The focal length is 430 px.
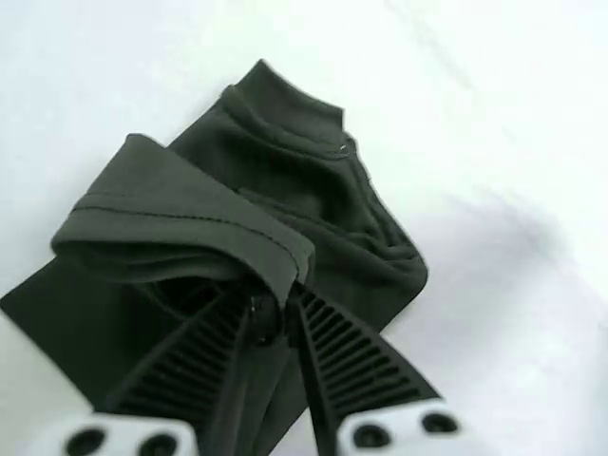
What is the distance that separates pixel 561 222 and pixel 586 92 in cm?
7.0

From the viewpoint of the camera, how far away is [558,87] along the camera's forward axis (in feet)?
0.74

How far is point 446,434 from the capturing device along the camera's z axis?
0.249ft

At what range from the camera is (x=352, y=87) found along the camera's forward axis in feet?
0.75

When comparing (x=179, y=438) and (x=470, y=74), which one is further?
(x=470, y=74)

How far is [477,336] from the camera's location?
222 mm

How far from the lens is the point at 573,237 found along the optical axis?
22.4cm

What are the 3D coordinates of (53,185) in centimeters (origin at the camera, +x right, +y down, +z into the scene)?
(-13.1, -2.2, 22.6)

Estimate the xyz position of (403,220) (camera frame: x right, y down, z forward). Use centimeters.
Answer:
(5.2, -0.4, 22.5)

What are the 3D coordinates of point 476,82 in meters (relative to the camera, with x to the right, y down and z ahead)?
(0.091, -0.077, 0.227)

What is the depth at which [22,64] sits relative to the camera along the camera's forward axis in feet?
0.75

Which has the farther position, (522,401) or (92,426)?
(522,401)

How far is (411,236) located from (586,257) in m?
0.09

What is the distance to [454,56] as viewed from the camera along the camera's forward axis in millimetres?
228

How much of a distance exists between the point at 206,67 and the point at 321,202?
97mm

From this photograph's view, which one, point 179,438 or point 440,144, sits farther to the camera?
point 440,144

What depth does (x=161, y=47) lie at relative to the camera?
229 millimetres

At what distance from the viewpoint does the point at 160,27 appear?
0.23m

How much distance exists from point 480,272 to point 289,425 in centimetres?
12.3

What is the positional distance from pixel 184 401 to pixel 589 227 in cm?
22.4

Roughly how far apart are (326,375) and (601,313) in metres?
0.20
